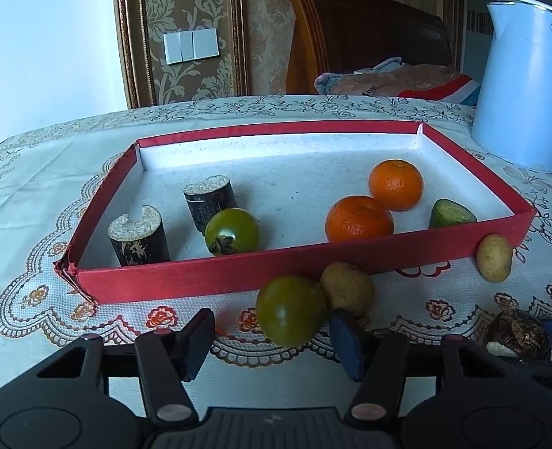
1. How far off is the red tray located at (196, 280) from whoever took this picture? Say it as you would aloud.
seventeen centimetres
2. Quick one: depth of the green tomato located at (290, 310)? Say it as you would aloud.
fourteen centimetres
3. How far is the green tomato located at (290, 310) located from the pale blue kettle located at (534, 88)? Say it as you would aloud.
forty-two centimetres
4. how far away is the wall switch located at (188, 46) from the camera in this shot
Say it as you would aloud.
eighty-one centimetres
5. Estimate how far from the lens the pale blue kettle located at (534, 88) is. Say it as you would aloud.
thirty centimetres
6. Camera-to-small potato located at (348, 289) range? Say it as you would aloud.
sixteen centimetres
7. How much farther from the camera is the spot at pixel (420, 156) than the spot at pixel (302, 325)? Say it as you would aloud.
nineteen centimetres
